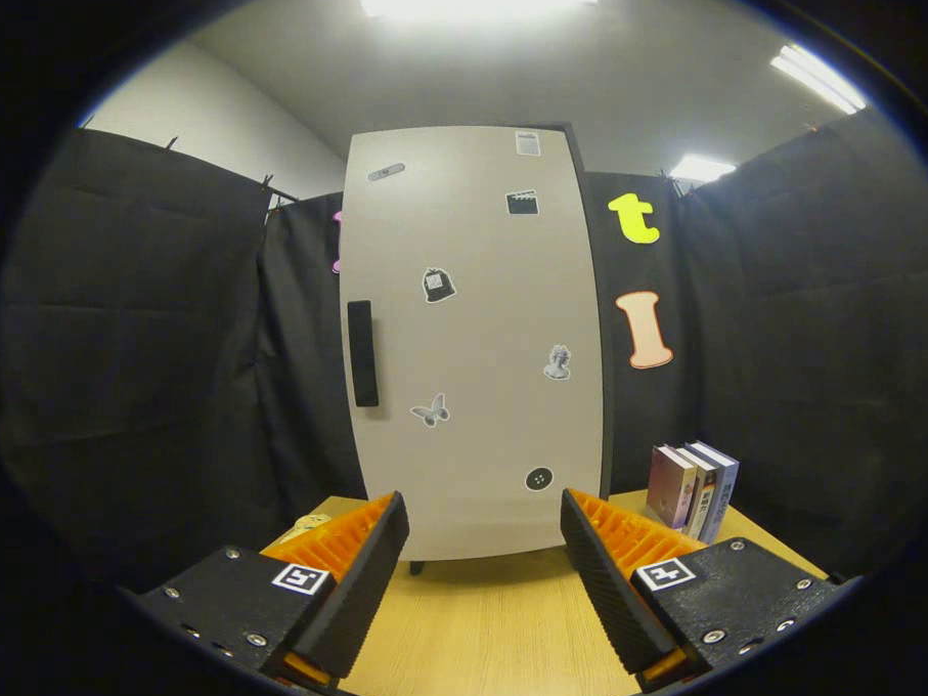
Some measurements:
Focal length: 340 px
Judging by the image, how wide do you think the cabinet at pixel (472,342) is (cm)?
I'd estimate 34.0 centimeters.
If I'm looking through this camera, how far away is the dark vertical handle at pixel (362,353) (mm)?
Its depth is about 403 millimeters.
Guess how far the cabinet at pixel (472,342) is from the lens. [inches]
The cabinet at pixel (472,342) sits about 17.2 inches away.
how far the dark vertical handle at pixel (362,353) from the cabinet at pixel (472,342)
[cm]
Estimated: 14.3 centimeters.
